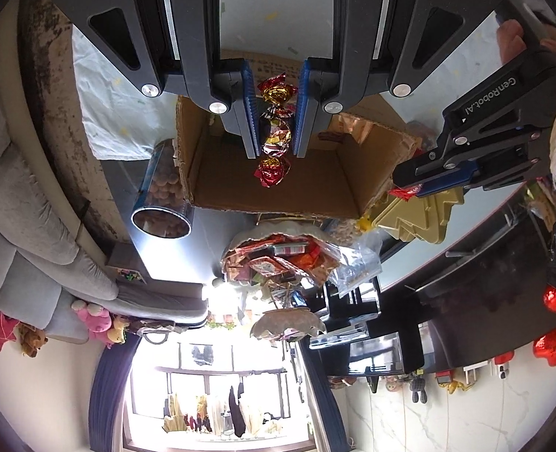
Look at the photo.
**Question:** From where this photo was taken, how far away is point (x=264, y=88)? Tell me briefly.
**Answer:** Point (x=264, y=88) lies at roughly 10.2 cm from the camera.

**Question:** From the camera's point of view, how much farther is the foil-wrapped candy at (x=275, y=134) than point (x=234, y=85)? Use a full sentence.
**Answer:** The depth offset of the foil-wrapped candy at (x=275, y=134) relative to point (x=234, y=85) is 3.8 cm.

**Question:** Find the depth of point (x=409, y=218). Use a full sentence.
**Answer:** In this image, the depth of point (x=409, y=218) is roughly 35.1 cm.

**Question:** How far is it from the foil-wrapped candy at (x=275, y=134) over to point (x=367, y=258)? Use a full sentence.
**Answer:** The real-world distance between the foil-wrapped candy at (x=275, y=134) and point (x=367, y=258) is approximately 48.3 cm.

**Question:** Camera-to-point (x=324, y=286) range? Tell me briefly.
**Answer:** Point (x=324, y=286) sits 199.7 cm from the camera.

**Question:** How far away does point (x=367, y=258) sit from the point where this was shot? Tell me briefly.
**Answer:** The depth of point (x=367, y=258) is 51.7 cm.

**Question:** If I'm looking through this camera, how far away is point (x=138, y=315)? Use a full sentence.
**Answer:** The estimated depth of point (x=138, y=315) from the camera is 155.2 cm.

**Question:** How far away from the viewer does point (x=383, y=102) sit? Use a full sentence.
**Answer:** Seen from the camera, point (x=383, y=102) lies at a depth of 22.1 cm.

